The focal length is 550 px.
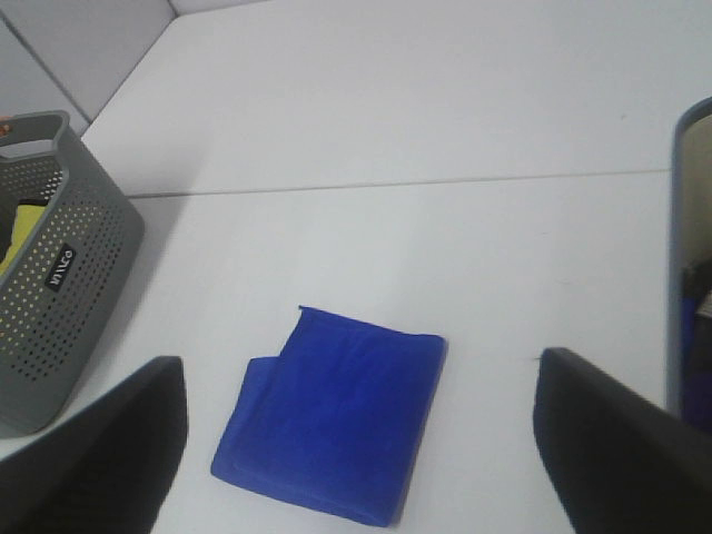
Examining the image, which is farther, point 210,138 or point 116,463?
point 210,138

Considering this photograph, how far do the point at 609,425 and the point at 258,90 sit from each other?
887 mm

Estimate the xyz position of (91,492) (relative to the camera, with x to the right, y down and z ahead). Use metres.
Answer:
(-0.038, 0.035, 0.080)

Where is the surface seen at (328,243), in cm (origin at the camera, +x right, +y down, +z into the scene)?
(-3.3, -0.6, 66.3)

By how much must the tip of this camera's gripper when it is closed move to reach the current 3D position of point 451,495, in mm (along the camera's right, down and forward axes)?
(77, 172, 339)

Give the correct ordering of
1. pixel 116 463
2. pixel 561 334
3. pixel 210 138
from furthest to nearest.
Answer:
pixel 210 138, pixel 561 334, pixel 116 463

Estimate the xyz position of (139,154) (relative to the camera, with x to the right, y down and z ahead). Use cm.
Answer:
(-34.4, -14.9, 88.9)

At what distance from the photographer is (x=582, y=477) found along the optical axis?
0.10 metres

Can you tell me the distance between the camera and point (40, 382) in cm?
57.7

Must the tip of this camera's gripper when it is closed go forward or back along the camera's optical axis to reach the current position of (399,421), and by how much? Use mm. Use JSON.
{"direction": "forward", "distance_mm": 383}

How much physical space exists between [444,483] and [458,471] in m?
0.02

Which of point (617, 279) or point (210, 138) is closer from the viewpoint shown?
point (617, 279)

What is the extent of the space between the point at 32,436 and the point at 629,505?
2.222ft

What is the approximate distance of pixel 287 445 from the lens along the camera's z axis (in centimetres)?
51.8

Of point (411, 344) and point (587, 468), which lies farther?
point (411, 344)

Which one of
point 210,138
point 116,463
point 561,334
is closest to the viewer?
point 116,463

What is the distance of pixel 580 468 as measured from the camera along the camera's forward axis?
0.332ft

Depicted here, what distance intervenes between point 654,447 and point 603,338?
0.46 meters

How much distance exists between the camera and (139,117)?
95.9cm

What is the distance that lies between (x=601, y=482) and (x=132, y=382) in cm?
8.3

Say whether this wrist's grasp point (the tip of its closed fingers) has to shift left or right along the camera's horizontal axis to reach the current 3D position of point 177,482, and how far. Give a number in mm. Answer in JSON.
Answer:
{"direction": "left", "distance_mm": 170}

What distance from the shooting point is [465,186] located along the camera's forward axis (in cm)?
65.7

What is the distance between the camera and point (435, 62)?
822 millimetres

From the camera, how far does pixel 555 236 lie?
1.911 ft

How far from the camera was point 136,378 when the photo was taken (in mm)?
104

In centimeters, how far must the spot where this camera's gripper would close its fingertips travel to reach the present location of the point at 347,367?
43.8

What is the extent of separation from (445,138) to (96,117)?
0.65m
